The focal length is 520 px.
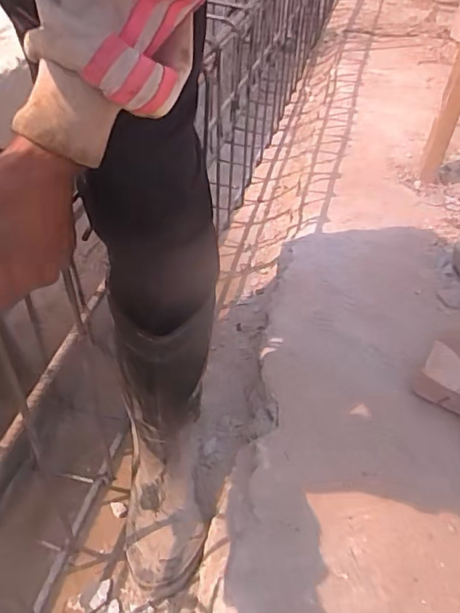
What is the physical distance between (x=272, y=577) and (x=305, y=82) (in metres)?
1.751

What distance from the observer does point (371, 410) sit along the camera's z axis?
745 millimetres

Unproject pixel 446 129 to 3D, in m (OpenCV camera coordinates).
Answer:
(0.504, -0.410, 1.213)

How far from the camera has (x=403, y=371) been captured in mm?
798

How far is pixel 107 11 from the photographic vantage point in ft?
1.057

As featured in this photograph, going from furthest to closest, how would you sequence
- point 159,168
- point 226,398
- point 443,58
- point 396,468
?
point 443,58 > point 226,398 > point 396,468 > point 159,168

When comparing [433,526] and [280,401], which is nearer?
[433,526]

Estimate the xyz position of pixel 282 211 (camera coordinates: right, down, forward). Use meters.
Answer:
(0.128, -0.232, 1.279)

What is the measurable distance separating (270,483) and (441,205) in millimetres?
881

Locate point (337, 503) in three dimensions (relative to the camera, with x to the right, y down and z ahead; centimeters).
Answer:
(13.1, 24.1, 62.1)

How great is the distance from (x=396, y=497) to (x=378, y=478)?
3.1 centimetres

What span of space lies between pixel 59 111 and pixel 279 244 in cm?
88.4

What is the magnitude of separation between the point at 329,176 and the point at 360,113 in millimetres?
473

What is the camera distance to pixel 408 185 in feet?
4.239

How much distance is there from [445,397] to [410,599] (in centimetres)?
29.5

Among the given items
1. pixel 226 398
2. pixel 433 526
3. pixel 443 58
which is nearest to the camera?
pixel 433 526

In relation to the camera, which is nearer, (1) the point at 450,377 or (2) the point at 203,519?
(2) the point at 203,519

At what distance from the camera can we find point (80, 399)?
0.815 meters

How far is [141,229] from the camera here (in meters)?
0.477

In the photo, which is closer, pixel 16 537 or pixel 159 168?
pixel 159 168

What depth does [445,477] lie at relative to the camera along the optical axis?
2.175 feet

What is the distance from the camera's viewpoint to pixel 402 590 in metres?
0.542

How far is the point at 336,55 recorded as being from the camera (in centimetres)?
195.4
